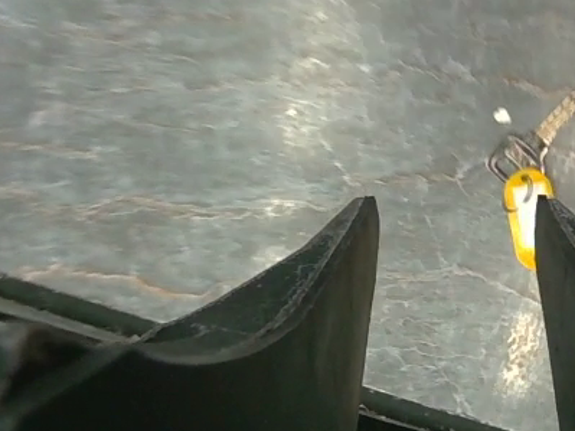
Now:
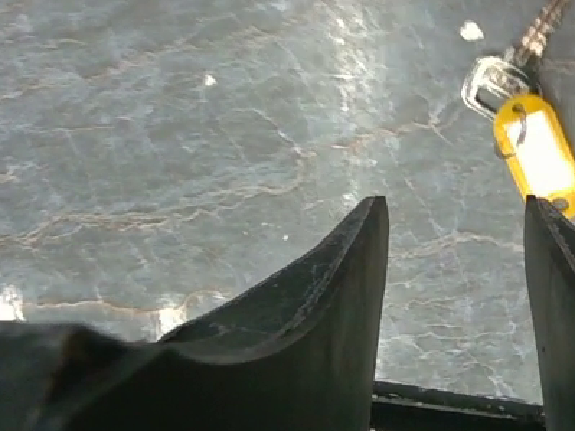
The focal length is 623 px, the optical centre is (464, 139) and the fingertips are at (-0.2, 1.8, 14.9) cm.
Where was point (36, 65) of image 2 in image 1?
[150, 71]
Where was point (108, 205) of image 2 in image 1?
[171, 195]
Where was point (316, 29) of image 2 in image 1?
[387, 90]
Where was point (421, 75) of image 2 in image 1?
[458, 140]
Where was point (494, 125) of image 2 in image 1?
[505, 187]
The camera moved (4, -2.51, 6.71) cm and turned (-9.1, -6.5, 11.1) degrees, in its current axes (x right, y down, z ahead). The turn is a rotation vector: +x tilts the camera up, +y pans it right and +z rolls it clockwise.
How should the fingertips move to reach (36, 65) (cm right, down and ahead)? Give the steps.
Match in image 1: (150, 71)
Lens distortion: small
With the camera's turn undone = (150, 71) rotated by (9.1, 6.5, -11.1) degrees = (212, 29)
Shift in x = 212 − 36 = 176 px
Pixels from centre = 212 − 464 = -252 px
Depth = (focal length × move right − pixels from centre × move ahead) / shift = (623 × 4 − (-252) × 6.71) / 176 = (2492 − (-1690.92)) / 176 = 4182.92 / 176 = 23.8 cm
Right of the camera ≈ -16.5 cm
Down from the camera ≈ -2.9 cm
From the fingertips = (right, down, depth) − fingertips = (-16.5, -2.9, 23.8) − (-0.2, 1.8, 14.9) = (-16.3, -4.7, 8.9) cm
Is that point where the fingertips would close? no
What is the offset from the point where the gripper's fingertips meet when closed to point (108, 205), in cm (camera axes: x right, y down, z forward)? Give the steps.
Match in image 1: (171, 195)
Lens distortion: small
With the camera's turn undone = (171, 195) rotated by (9.1, 6.5, -11.1) degrees = (261, 142)
Shift in x = 261 − 108 = 153 px
Pixels from centre = 261 − 464 = -203 px
Depth = (focal length × move right − pixels from centre × move ahead) / shift = (623 × 4 − (-203) × 6.71) / 153 = (2492 − (-1362.13)) / 153 = 3854.13 / 153 = 25.2 cm
Right of the camera = (x − centre x) × depth / focal length = (108 − 464) × 25.2 / 623 = -14.4 cm
Down from the camera = (y − centre y) × depth / focal length = (205 − 139) × 25.2 / 623 = 2.7 cm
From the fingertips = (right, down, depth) − fingertips = (-14.4, 2.7, 25.2) − (-0.2, 1.8, 14.9) = (-14.2, 0.9, 10.3) cm
Is that point where the fingertips would close? no
